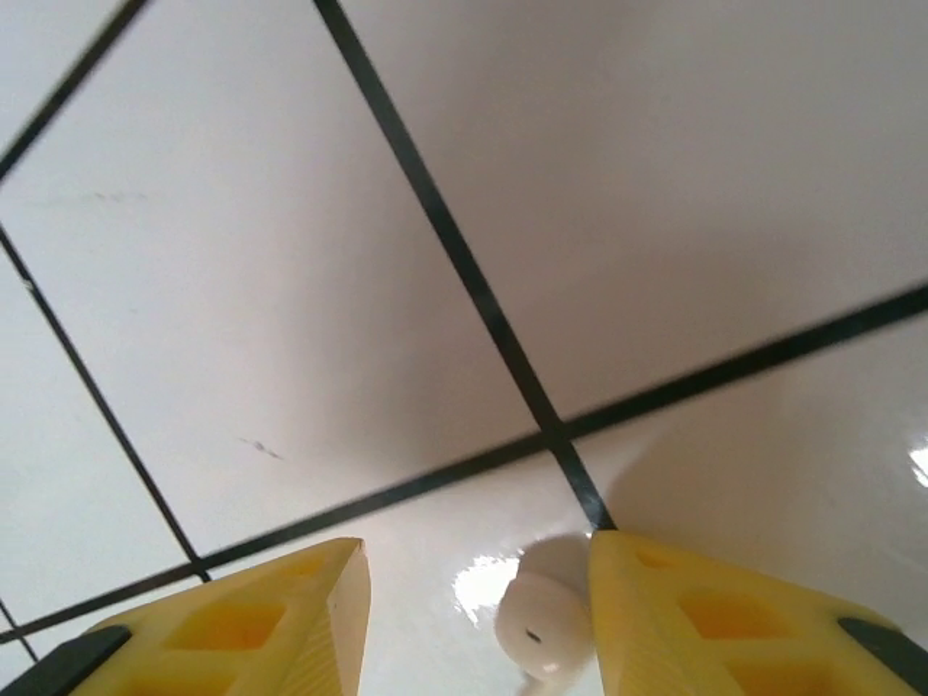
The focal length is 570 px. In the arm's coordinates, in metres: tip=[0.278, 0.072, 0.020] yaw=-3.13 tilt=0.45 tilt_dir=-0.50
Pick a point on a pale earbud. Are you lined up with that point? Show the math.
Pale earbud: pixel (543, 619)
Spot straight below the gripper: (498, 532)
Error right in the image ≈ 0.009 m
Error up in the image ≈ -0.017 m
Image right, in the arm's axes = (cos(yaw), sin(yaw)) = (cos(-3.13), sin(-3.13)) = (-1.000, -0.012)
Image up, in the arm's axes = (-sin(yaw), cos(yaw)) = (0.012, -1.000)
Move = error right · image right + error up · image up = 0.009 · (-1.000, -0.012) + (-0.017) · (0.012, -1.000) = (-0.009, 0.017) m
Target = tip + move = (0.278, 0.072) + (-0.009, 0.017) = (0.269, 0.089) m
Distance to move = √((-0.009)² + 0.017²) = 0.019 m
Lined up (within 0.02 m)? 0.019 < 0.02, so yes
